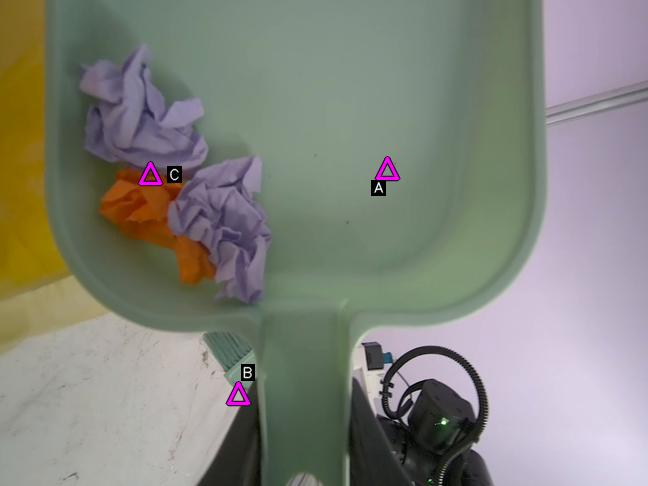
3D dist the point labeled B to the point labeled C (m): 0.543
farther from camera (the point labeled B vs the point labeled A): point labeled B
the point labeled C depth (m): 0.093
